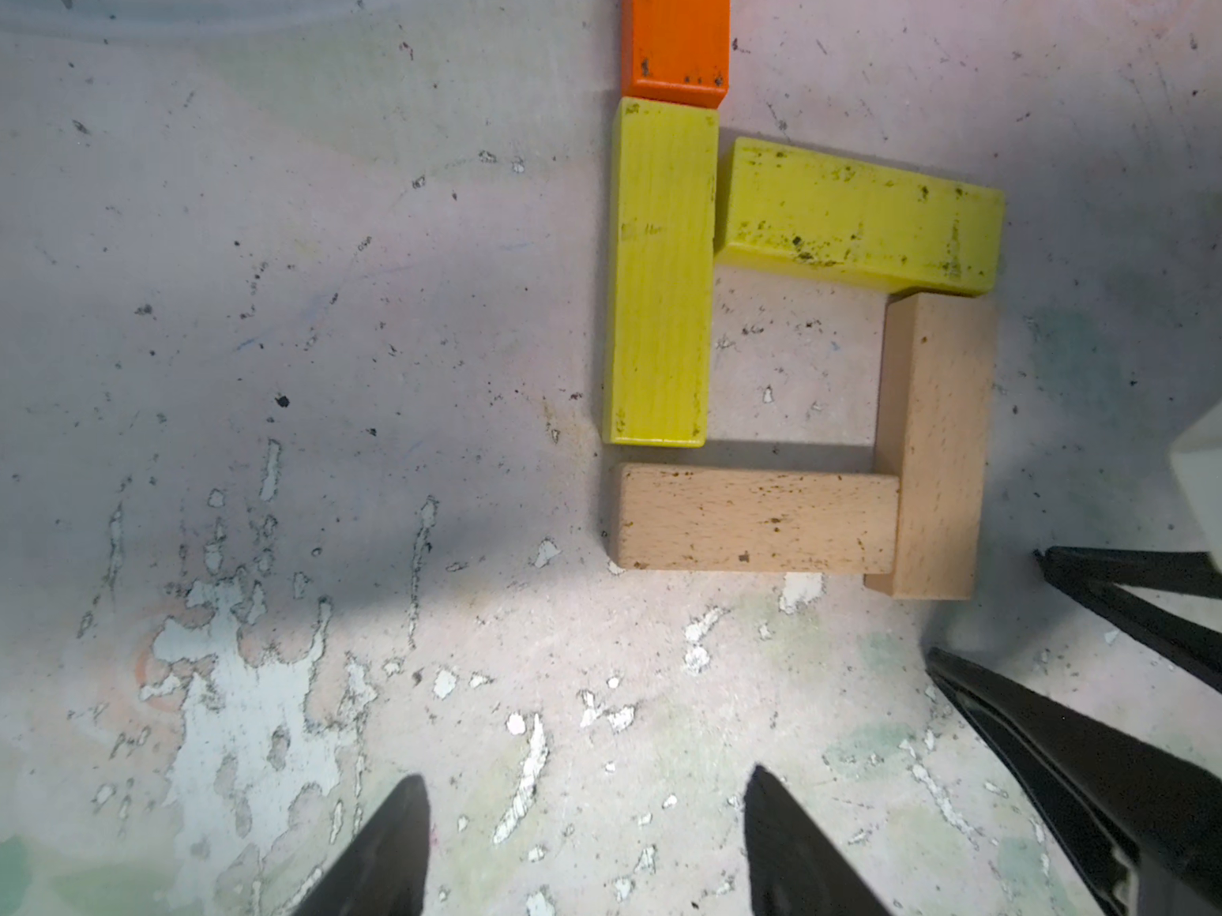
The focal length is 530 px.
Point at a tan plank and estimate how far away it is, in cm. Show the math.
Position in the image: (694, 519)
Edges: (615, 515), (895, 526)
Span in the image = √((895 - 615)² + (526 - 515)²) = 280 px
Physical span ≈ 8.9 cm
Distance from the camera = focal length × physical span / span in the image = 530 × 8.9 / 280 = 16.8 cm
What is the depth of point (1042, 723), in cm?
14.8
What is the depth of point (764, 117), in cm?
16.5
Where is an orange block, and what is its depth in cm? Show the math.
Position in the image: (694, 81)
Edges: (622, 41), (730, 41)
Span in the image = 730 - 622 = 108 px
Physical span ≈ 3.0 cm
Distance from the camera = focal length × physical span / span in the image = 530 × 3.0 / 108 = 14.7 cm
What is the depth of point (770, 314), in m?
0.17
